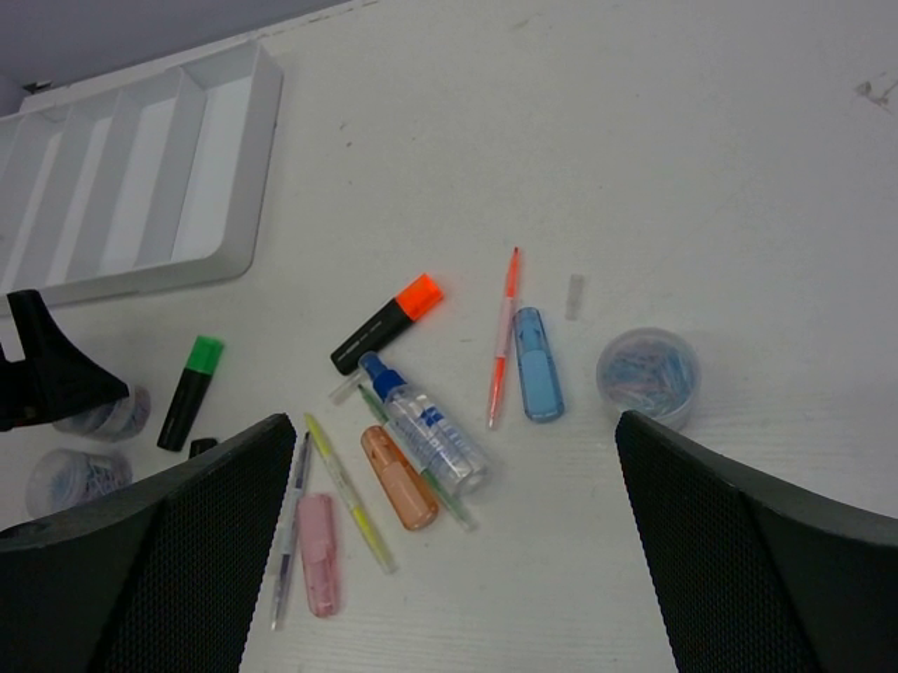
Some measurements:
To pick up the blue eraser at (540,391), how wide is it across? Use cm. Roughly 2.5 cm.
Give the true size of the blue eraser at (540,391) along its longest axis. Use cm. Roughly 8.5 cm.
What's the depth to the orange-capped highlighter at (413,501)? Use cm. Roughly 38.7 cm.
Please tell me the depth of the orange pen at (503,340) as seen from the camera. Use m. Roughly 0.415 m.
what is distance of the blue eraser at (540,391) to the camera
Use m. Roughly 0.383 m.
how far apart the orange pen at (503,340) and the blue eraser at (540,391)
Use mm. Roughly 54 mm.
